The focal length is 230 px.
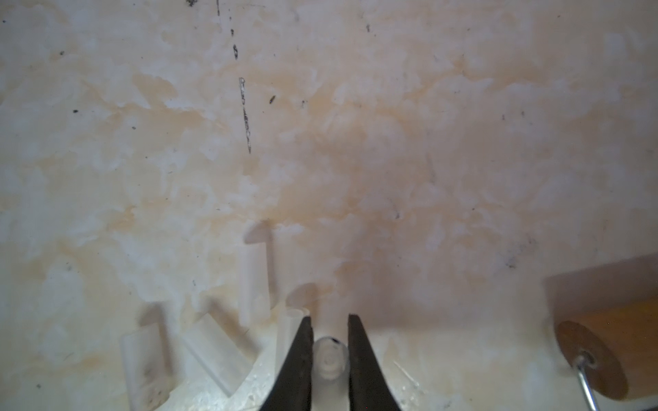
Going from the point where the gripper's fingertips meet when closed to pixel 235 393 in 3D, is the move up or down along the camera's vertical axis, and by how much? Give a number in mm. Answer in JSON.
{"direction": "down", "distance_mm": 44}

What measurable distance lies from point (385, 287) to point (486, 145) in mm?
91

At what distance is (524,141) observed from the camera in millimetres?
127

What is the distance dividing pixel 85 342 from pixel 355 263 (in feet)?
0.500

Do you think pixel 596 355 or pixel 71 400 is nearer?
pixel 596 355

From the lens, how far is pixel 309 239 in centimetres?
12.6

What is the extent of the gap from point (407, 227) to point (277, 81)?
0.107 metres

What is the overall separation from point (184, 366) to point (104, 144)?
126 millimetres

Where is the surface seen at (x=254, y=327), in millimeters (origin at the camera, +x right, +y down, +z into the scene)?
(-41, 63, 123)

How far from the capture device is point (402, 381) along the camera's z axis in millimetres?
118

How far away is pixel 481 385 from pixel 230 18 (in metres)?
0.236

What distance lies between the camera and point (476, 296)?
0.121 m

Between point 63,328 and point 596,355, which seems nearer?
point 596,355

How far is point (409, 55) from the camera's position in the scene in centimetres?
13.3

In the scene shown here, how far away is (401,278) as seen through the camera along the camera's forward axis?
0.123 metres

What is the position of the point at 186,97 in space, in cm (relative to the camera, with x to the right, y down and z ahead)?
(-8.5, -5.7, 13.5)

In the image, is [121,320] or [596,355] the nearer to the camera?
[596,355]

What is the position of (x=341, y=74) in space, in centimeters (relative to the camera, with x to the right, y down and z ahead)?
(0.6, -6.9, 13.3)

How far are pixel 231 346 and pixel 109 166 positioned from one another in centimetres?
11.8

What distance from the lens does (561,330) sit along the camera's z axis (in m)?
0.113

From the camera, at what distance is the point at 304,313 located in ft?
0.397

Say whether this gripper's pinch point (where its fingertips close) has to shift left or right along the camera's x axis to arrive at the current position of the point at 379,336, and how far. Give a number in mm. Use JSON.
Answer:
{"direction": "right", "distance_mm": 25}

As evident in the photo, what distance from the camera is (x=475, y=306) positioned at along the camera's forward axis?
120 millimetres

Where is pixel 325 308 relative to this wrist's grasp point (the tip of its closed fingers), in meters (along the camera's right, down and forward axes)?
(-0.004, 0.002, 0.027)

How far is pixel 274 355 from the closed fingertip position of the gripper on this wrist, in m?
0.047
